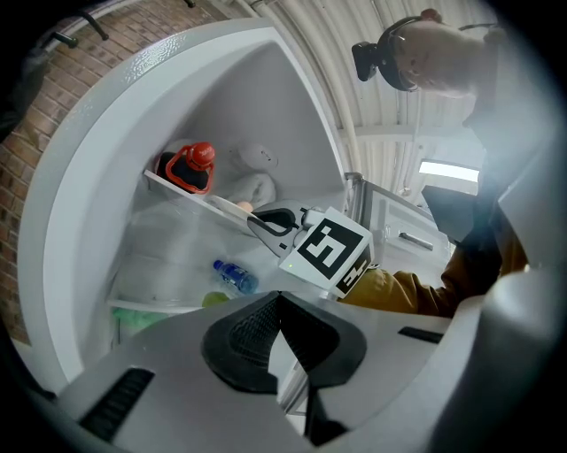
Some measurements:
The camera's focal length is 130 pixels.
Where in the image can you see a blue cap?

(218, 264)

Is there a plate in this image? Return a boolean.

false

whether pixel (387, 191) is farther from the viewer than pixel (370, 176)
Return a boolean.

false

